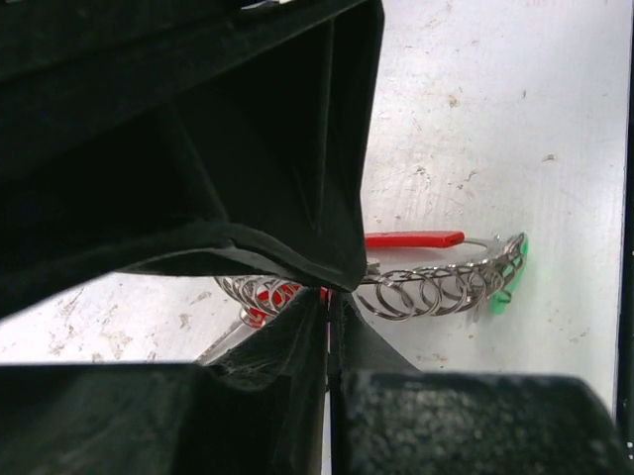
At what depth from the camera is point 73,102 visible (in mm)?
34

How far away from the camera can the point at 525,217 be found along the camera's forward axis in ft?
0.72

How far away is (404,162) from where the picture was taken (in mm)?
256

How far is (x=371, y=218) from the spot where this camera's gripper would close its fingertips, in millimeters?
104

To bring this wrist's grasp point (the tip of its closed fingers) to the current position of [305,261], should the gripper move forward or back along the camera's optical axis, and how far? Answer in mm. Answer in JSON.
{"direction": "back", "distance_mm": 60}

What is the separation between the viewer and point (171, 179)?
5.0 centimetres

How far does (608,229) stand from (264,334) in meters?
0.19

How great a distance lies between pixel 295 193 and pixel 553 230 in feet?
0.58

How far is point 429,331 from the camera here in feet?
0.68

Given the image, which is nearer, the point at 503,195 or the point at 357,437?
the point at 357,437

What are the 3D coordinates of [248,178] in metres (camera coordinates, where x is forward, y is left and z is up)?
(0.073, 0.011, 0.010)

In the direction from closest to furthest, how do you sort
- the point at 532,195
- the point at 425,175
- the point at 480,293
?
the point at 480,293, the point at 532,195, the point at 425,175

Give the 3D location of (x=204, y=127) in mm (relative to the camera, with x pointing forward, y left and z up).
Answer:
(62, 16, 16)

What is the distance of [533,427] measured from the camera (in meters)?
0.03

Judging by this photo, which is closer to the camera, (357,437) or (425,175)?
(357,437)

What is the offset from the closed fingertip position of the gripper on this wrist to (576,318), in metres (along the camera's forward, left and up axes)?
(0.041, -0.116, -0.019)

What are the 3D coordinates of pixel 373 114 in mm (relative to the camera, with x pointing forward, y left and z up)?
(280, -38, 81)

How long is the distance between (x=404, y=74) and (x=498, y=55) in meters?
0.06

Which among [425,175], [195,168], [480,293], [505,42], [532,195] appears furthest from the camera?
[505,42]

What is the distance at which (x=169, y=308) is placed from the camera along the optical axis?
9.99 inches

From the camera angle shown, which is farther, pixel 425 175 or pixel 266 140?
pixel 425 175

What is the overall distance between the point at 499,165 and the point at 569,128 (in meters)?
0.05

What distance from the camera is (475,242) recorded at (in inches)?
8.67

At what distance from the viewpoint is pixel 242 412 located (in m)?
0.04

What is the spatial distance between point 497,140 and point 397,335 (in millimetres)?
130

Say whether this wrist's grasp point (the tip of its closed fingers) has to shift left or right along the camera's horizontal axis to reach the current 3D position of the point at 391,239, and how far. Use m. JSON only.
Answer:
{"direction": "right", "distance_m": 0.036}

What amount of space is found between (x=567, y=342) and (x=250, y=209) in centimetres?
17.7
